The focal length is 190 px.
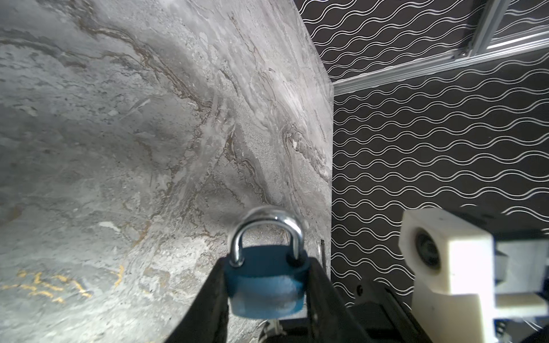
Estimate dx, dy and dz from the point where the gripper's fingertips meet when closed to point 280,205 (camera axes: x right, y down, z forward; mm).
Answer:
(21, 27, 256)

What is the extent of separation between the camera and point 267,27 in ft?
1.107

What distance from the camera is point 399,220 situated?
0.553m

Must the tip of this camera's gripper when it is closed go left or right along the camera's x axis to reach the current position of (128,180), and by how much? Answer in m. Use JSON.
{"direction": "left", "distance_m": 0.111}

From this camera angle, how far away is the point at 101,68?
0.140 meters

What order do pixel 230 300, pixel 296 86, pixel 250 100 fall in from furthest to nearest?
pixel 296 86
pixel 250 100
pixel 230 300

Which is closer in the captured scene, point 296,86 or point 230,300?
point 230,300

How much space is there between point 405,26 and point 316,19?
0.242 metres

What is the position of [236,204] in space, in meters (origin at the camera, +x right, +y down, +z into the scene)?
(-0.044, 0.054, 0.252)

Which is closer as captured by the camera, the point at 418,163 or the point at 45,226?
the point at 45,226

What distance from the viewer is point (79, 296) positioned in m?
0.125

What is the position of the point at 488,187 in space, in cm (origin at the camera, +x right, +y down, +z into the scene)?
(53.9, 6.4, 47.2)

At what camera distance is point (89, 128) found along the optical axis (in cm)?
13.3

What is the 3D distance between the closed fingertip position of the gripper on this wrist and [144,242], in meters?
0.122

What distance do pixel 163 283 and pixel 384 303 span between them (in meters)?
0.179

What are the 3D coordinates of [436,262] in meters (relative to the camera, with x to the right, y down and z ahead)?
(0.084, 0.048, 0.096)

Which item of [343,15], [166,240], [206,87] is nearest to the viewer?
[166,240]

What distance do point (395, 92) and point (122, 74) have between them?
29.89 inches

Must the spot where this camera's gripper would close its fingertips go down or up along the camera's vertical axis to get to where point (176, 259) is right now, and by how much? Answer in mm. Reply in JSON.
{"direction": "down", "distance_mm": 37}

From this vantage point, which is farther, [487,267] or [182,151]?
[182,151]

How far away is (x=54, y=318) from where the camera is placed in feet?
0.380

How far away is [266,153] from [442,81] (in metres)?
0.639

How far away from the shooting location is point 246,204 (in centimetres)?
26.9

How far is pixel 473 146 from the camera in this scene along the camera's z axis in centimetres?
50.9

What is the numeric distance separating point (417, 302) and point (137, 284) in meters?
0.206

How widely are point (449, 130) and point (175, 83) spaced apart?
704mm

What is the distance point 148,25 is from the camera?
0.169 meters
